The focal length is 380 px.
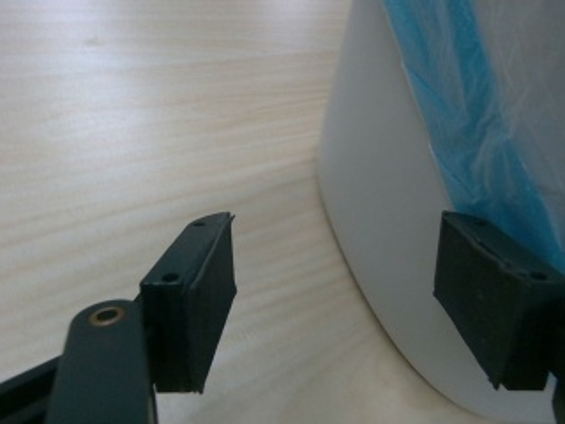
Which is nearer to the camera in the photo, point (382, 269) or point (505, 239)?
point (505, 239)

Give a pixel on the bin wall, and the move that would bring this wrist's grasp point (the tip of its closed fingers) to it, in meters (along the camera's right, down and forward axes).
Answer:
[375,204], offset (0.019, -0.011, 0.034)

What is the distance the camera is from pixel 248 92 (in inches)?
9.82

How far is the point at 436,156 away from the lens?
9.3 centimetres

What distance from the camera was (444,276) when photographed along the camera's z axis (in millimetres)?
95

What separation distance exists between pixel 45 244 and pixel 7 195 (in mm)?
33

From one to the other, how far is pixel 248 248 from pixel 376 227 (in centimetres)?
6.0

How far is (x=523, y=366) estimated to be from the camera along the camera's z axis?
70 millimetres

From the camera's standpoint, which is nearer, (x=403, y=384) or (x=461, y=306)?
(x=461, y=306)

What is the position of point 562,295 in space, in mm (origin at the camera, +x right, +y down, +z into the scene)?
(51, 15, 66)

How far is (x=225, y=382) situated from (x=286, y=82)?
0.20 metres

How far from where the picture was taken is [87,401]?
2.08 inches

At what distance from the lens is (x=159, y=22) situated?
28.4cm

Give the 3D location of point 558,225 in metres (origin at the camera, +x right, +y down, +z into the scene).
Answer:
(0.056, 0.003, 0.074)

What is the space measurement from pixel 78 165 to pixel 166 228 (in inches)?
2.26

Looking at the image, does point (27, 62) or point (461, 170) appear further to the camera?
point (27, 62)

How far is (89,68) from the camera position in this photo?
0.24 m

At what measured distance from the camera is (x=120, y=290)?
15.7 cm
